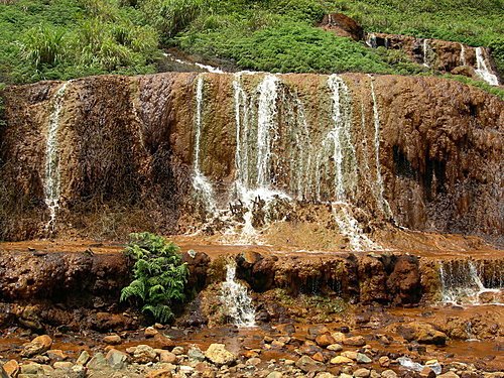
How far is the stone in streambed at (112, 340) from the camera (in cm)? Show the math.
Edge pixels: (102, 339), (121, 339)
True span ~ 32.2 cm
Span in pixels = 121 - 102 = 19 px
Focal length ~ 550 px
Depth = focal length * true span / span in pixels = 550 * 32.2 / 19 = 932.1 cm
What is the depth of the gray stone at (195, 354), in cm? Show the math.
Edge pixels: (187, 353), (203, 353)
True span ~ 25.6 cm
Span in pixels = 203 - 187 = 16 px
Depth = focal length * true span / span in pixels = 550 * 25.6 / 16 = 880.0 cm
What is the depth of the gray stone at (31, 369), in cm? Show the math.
Edge pixels: (20, 369), (42, 369)
True span ~ 31.0 cm
Span in pixels = 42 - 20 = 22 px
Depth = focal length * true span / span in pixels = 550 * 31.0 / 22 = 775.0 cm
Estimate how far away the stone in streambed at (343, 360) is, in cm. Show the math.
Edge pixels: (330, 361), (353, 361)
True span ~ 36.2 cm
Span in pixels = 353 - 330 = 23 px
Depth = focal length * true span / span in pixels = 550 * 36.2 / 23 = 865.7 cm
